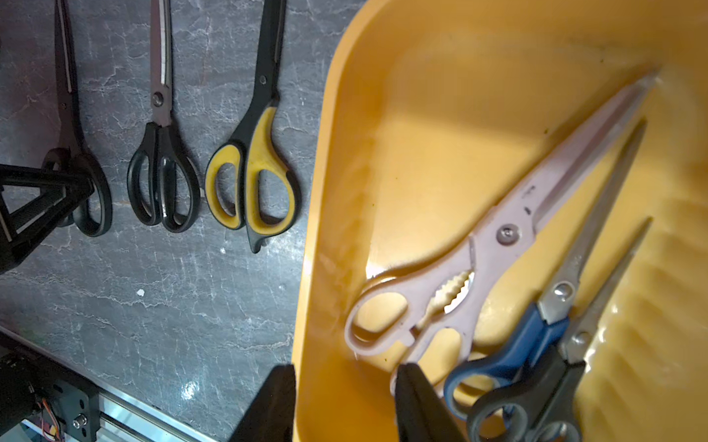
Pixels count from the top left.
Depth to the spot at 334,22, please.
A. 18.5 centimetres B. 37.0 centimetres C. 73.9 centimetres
A. 18.5 centimetres
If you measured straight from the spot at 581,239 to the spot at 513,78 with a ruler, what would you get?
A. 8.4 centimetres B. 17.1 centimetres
A. 8.4 centimetres
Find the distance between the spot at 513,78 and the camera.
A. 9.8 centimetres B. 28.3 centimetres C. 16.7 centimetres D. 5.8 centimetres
C. 16.7 centimetres
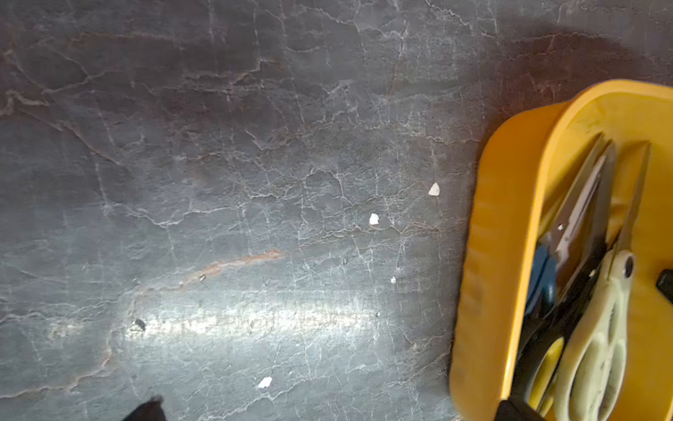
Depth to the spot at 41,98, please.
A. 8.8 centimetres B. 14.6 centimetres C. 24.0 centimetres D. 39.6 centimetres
B. 14.6 centimetres
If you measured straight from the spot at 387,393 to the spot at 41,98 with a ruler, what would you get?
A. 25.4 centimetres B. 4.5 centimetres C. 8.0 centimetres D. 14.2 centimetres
A. 25.4 centimetres
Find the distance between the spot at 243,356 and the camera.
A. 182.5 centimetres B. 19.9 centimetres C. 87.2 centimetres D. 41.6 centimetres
B. 19.9 centimetres
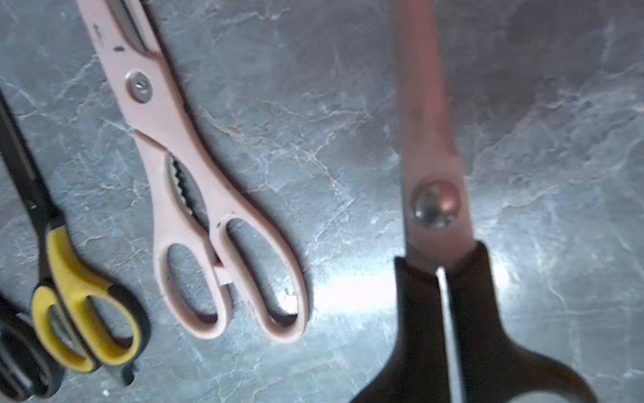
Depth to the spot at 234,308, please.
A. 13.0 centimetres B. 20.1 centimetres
B. 20.1 centimetres
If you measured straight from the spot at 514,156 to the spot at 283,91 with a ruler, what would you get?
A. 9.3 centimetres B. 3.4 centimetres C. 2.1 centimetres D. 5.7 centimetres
A. 9.3 centimetres
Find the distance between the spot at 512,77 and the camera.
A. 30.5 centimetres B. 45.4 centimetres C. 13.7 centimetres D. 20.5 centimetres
C. 13.7 centimetres
